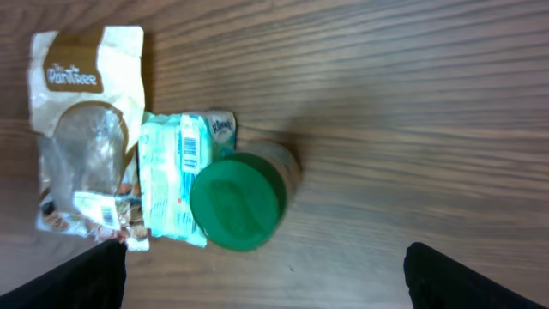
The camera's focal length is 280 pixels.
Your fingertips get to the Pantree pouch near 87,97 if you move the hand 7 inches to the left, 0 inches up and 8 inches forward.
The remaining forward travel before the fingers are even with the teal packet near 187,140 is 5 inches.
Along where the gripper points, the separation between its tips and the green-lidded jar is 3 inches.
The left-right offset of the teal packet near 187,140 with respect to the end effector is 3 inches to the left.
